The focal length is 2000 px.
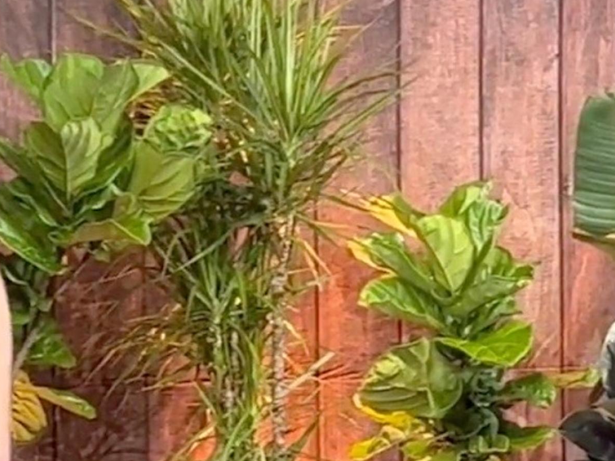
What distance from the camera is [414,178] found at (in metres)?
4.24

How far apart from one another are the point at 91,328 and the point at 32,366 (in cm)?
16

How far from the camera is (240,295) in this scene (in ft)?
12.5

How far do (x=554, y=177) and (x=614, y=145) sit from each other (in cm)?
36

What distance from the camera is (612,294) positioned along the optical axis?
171 inches

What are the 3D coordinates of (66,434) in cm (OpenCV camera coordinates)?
(-48, 41, 401)

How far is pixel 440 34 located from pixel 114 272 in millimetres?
874

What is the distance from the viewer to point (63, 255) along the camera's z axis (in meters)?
3.80

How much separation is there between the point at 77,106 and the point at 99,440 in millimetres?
754

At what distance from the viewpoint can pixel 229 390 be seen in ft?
12.5

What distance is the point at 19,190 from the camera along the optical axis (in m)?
3.62

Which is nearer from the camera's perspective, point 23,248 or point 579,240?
point 23,248

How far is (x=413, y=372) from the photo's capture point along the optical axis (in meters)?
3.83

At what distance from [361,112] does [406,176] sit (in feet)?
0.59

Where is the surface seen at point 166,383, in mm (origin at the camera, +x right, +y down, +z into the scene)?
(-275, 300, 3915)

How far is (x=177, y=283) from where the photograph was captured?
3838 millimetres

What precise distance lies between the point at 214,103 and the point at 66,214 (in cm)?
39

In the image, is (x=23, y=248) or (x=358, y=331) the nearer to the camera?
(x=23, y=248)

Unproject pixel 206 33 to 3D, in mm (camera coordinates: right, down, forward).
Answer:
(-190, -372, 3809)

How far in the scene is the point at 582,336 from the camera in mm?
4332
